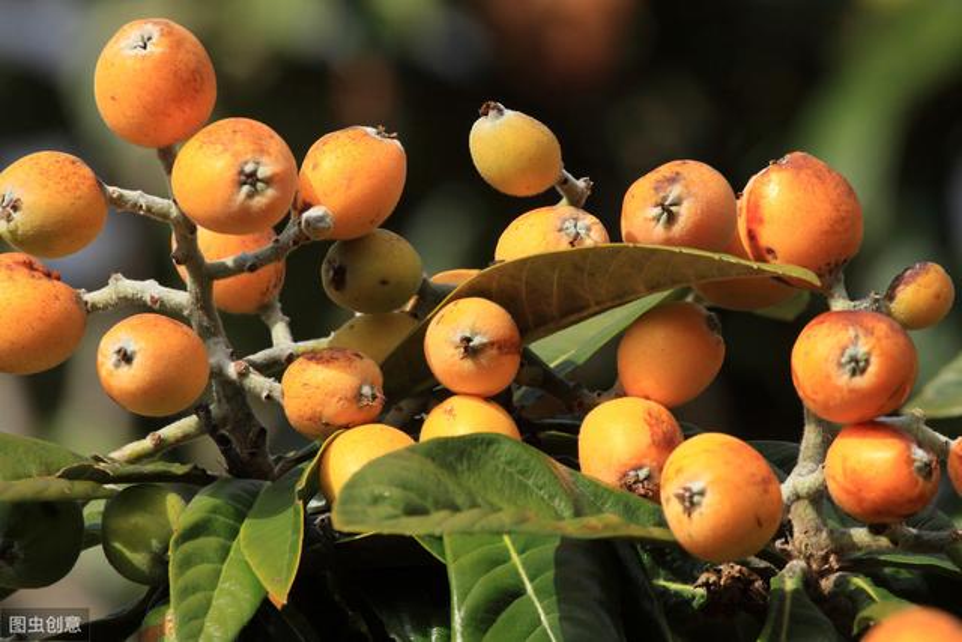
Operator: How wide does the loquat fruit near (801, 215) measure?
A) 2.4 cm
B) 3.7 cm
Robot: B)
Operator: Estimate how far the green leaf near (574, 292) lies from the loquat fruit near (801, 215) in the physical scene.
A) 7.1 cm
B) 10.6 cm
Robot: A)
